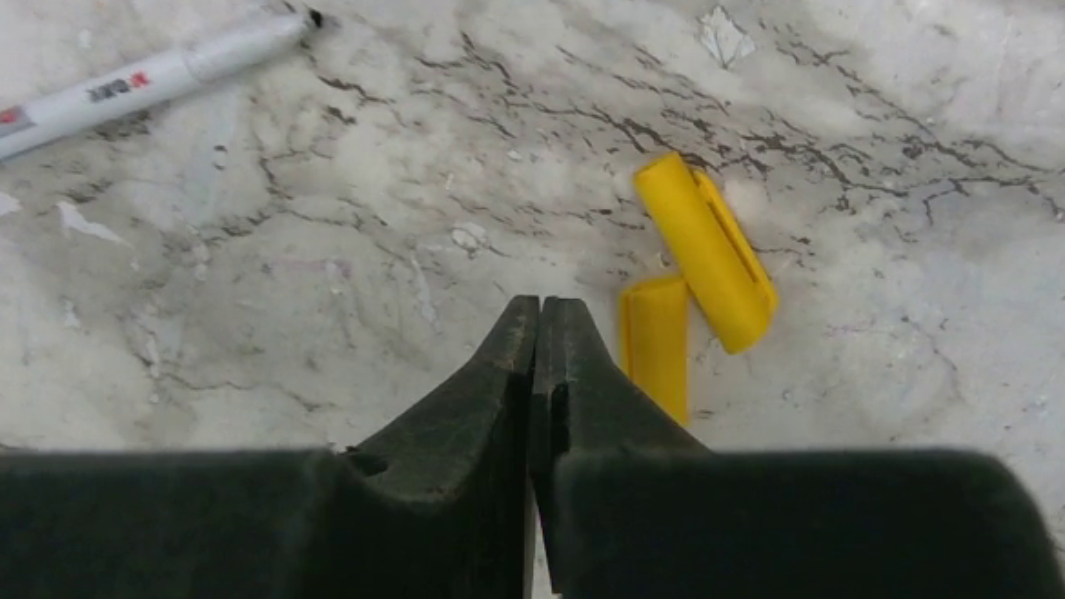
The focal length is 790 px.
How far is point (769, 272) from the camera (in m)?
0.165
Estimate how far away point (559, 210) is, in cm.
16.9
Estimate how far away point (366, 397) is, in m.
0.189
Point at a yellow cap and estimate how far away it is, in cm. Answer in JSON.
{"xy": [714, 255], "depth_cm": 15.8}
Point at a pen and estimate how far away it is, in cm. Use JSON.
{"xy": [188, 68], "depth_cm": 16.6}
